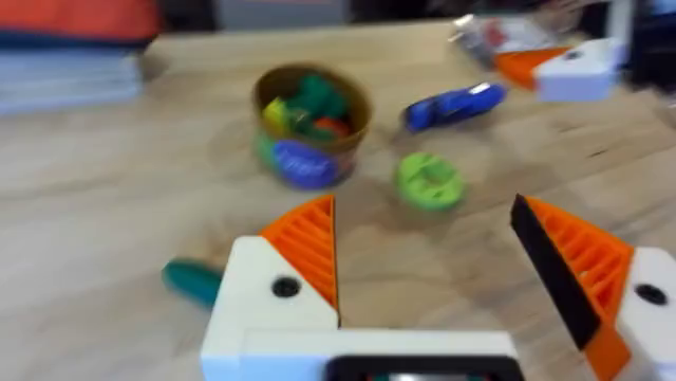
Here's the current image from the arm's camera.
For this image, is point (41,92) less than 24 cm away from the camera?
no
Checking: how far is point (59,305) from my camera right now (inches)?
Maybe 13.5 in.
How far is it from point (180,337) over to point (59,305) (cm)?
They're about 11.0 cm apart.
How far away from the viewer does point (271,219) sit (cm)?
44.1 cm.
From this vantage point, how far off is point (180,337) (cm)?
Depth: 34.8 cm.
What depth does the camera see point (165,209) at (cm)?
42.2 cm from the camera.
